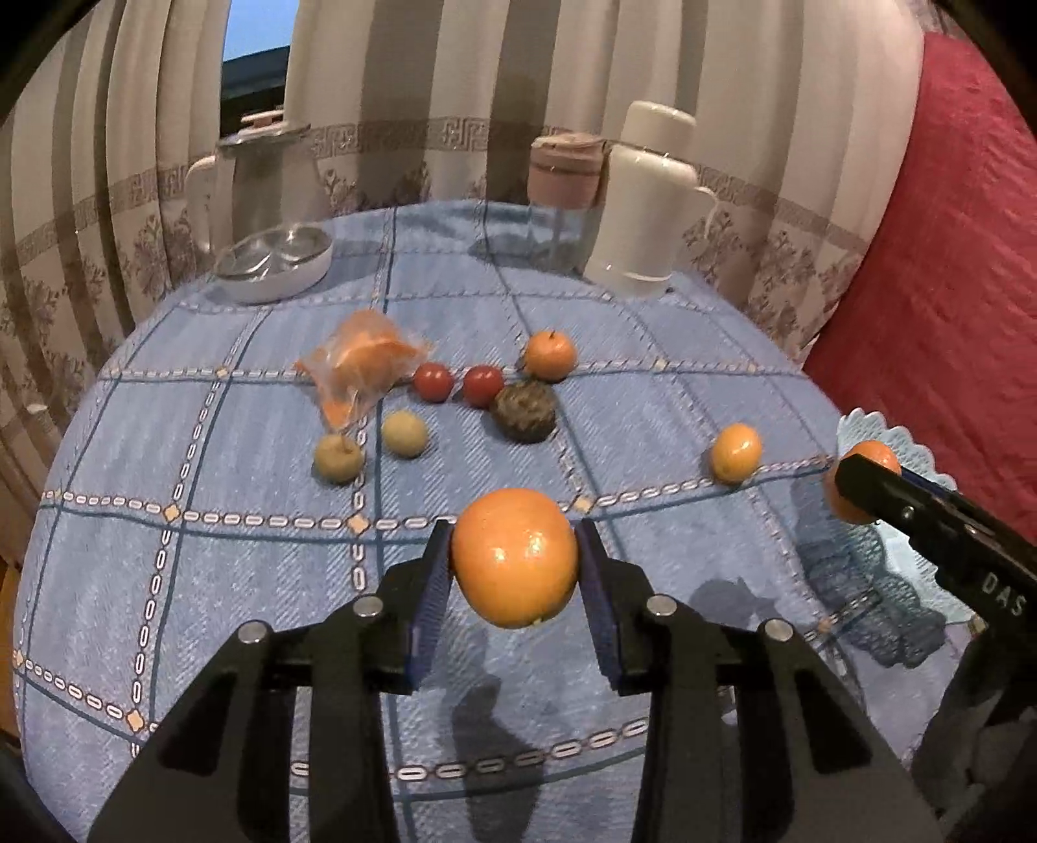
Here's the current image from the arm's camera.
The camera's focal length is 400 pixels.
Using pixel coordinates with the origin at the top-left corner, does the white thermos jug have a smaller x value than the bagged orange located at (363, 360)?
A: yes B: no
B
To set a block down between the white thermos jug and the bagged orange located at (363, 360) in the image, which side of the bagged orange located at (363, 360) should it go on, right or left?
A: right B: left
A
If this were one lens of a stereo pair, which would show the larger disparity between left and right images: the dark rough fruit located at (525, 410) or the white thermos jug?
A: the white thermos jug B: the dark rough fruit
B
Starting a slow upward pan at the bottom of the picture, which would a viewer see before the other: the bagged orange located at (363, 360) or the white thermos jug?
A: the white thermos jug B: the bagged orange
B
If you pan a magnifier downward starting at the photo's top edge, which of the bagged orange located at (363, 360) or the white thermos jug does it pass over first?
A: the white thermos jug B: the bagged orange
A
